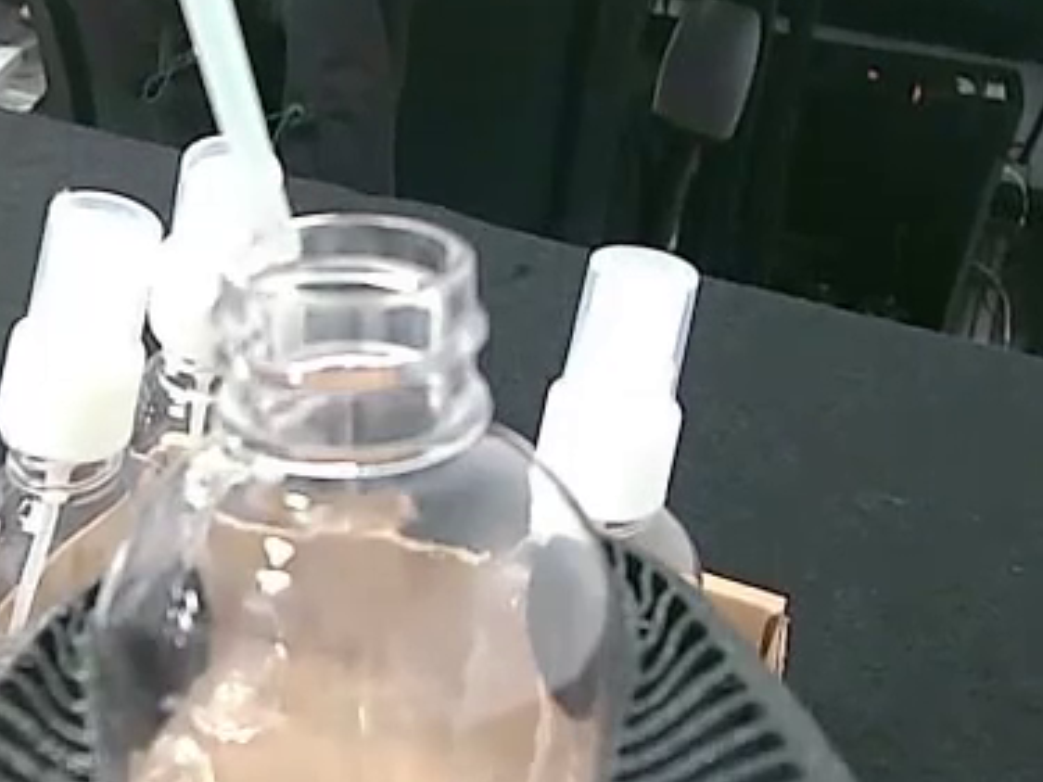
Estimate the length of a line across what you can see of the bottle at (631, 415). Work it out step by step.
Actual span ~ 2.2 cm
Endpoints: (543, 417), (679, 415)
Span in the image = sqrt((679 - 543)**2 + (417 - 415)**2) = 136 px
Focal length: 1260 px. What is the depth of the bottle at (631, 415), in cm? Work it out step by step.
Distance = focal length * actual span / span in the image = 1260 * 2.2 / 136 = 20.4 cm
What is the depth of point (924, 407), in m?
0.393
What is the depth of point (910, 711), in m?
0.299
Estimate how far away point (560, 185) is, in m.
0.743
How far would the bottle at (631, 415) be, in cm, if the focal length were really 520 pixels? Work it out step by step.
Distance = focal length * actual span / span in the image = 520 * 2.2 / 136 = 8.4 cm
